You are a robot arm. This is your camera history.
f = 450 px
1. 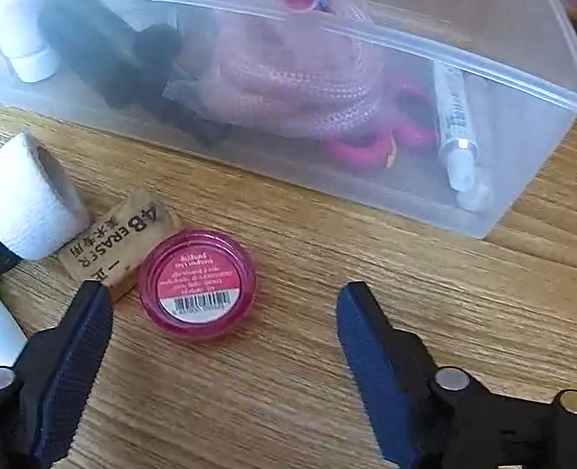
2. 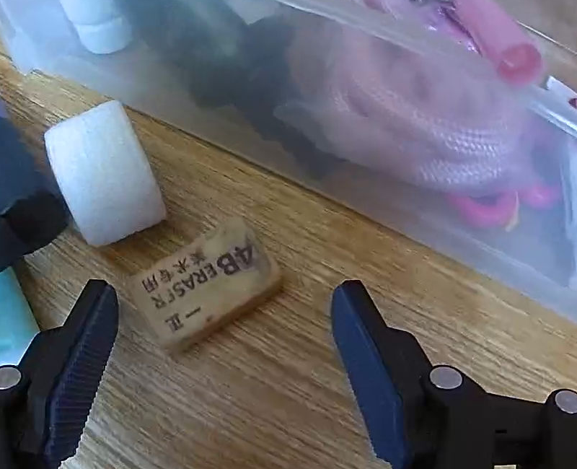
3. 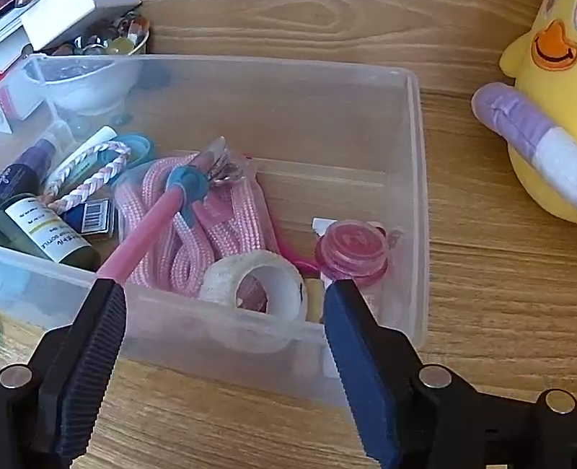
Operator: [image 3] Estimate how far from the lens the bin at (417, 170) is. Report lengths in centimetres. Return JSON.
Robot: {"estimate_cm": 17.4}
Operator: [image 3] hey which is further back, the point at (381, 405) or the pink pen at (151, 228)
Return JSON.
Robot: {"estimate": "pink pen at (151, 228)"}
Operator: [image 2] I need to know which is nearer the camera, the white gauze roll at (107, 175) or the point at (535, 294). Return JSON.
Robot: {"estimate": "white gauze roll at (107, 175)"}
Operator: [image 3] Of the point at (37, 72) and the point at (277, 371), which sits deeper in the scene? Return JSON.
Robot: {"estimate": "point at (37, 72)"}
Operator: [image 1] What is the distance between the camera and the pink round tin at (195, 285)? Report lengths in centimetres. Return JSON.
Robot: {"estimate_cm": 13.1}
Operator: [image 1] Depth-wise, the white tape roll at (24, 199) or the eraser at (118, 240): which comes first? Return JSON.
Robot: {"estimate": "white tape roll"}
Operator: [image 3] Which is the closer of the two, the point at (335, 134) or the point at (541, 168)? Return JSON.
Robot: {"estimate": "point at (541, 168)"}
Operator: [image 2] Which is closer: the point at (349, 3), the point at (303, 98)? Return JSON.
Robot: {"estimate": "point at (349, 3)"}
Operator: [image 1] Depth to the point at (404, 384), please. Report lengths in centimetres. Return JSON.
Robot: {"estimate_cm": 8.2}
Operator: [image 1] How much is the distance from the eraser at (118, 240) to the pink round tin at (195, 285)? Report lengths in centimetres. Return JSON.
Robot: {"estimate_cm": 3.0}
